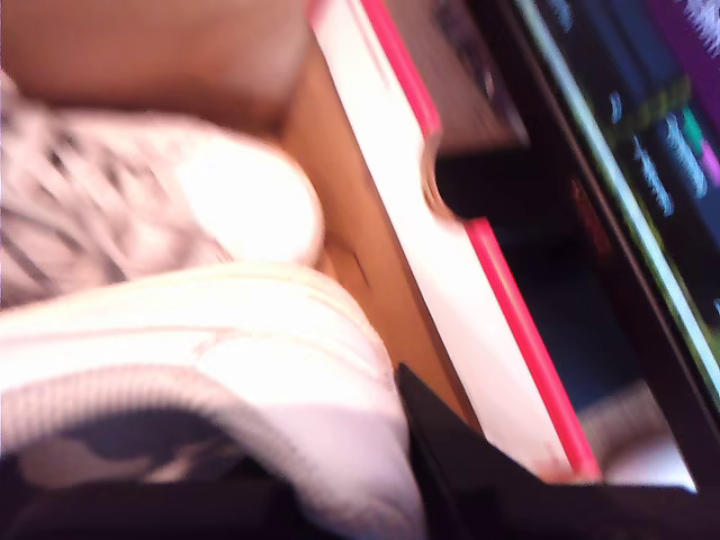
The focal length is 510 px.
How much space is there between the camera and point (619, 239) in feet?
0.64

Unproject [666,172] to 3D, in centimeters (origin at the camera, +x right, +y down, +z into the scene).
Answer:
(10.4, -3.4, 17.9)

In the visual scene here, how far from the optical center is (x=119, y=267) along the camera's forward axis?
16.1 cm

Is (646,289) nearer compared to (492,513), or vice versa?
(492,513)

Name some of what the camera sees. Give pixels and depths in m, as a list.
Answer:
- inner wall [371,259]: 0.237 m

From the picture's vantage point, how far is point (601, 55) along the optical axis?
0.627ft

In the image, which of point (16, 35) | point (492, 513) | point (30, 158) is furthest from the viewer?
point (16, 35)

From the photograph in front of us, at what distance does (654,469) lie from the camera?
0.29m

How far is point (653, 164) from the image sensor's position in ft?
0.60

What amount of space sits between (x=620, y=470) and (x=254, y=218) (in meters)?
0.25

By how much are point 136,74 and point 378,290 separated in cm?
13.9

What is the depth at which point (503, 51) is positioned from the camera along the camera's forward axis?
0.730 feet

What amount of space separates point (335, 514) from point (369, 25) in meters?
0.19

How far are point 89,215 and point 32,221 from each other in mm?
16

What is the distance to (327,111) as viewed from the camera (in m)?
0.24

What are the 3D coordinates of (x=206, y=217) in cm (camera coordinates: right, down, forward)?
(-6.3, -2.1, 20.3)

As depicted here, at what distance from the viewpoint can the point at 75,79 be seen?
0.692 feet

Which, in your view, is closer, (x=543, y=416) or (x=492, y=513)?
(x=492, y=513)
